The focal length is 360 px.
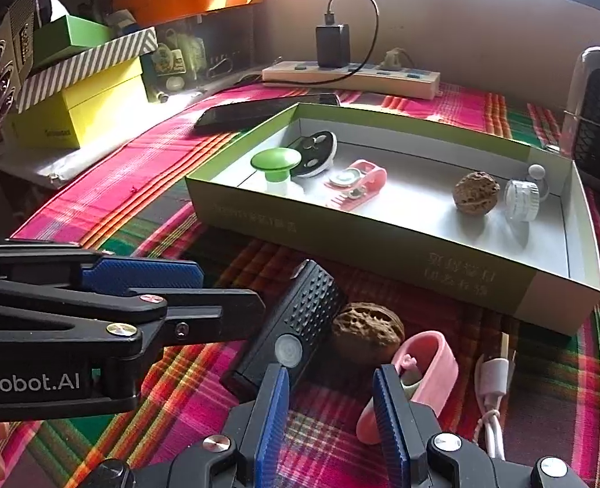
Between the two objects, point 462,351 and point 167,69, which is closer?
point 462,351

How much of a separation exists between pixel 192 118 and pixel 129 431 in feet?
1.260

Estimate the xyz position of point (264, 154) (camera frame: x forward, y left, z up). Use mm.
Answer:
(235, 24, 60)

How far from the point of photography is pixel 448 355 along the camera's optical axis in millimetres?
121

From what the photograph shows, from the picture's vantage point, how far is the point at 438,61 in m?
0.513

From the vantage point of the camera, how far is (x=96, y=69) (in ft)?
1.252

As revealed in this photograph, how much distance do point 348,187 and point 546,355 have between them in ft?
0.485

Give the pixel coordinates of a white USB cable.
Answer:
(496, 383)

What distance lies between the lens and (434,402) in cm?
11.2

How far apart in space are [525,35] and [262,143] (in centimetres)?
46.7

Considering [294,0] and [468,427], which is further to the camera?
[294,0]

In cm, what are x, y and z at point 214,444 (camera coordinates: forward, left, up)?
(7.4, 2.1, -4.7)

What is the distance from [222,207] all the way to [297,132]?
13.7 centimetres

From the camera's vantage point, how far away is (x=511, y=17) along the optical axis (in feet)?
1.318

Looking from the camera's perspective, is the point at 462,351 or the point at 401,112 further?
the point at 401,112

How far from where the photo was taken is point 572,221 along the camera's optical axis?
18.8cm

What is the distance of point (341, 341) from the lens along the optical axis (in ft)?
0.453

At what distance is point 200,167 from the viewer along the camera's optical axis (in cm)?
22.3
